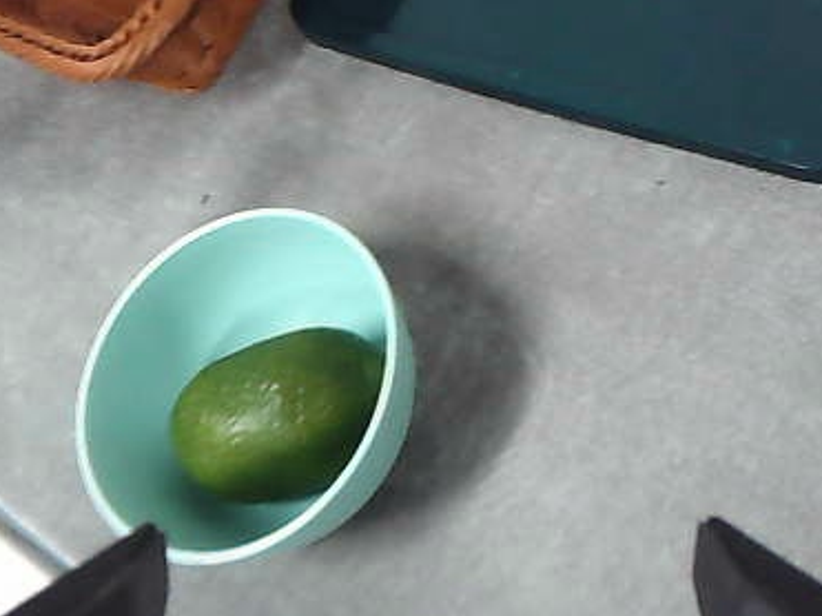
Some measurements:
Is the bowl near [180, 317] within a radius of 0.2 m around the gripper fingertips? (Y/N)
N

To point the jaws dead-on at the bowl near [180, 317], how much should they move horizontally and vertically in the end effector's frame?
0.092 m to the left, 0.062 m down

